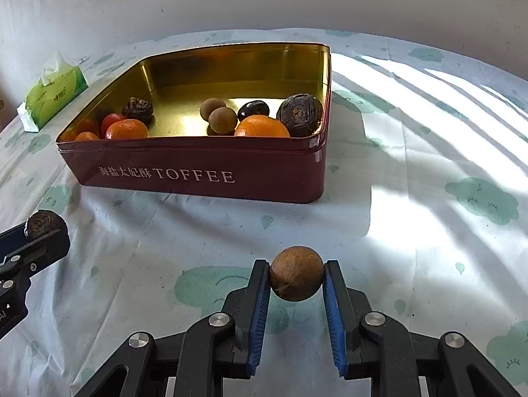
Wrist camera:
Give your best guess for how wide the small brown longan located at column 296, row 274 is. Use millimetres. Leave out the unit. 23
Camera-to-small brown longan located at column 296, row 274 range in millimetres? Leave out the unit. 107
